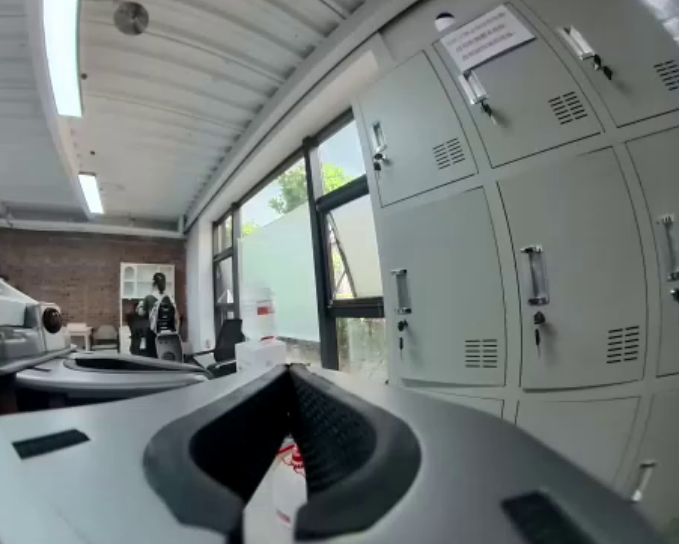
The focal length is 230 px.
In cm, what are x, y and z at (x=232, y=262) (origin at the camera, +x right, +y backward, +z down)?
(-148.1, -293.2, -11.2)

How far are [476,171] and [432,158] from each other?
0.366 feet

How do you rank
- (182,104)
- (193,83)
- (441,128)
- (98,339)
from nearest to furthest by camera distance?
(441,128) < (193,83) < (182,104) < (98,339)

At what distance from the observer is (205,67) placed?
3.668ft

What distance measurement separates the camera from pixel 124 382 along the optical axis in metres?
0.078

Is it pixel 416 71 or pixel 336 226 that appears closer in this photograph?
pixel 416 71

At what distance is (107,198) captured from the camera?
2.284 metres

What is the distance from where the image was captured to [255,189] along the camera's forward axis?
8.478 feet

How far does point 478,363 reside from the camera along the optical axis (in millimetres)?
455

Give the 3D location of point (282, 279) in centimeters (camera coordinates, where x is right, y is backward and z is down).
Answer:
(-58.1, -227.7, 8.3)

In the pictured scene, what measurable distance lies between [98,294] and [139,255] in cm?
106.8

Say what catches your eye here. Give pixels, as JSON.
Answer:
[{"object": "lockers", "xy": [536, 268]}]

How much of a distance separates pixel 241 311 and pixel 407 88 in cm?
161.2

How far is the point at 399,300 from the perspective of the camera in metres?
0.578

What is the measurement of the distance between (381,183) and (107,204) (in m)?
4.354

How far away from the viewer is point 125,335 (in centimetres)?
267.5

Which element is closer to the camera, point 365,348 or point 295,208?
point 365,348

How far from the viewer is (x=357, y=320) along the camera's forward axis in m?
1.744
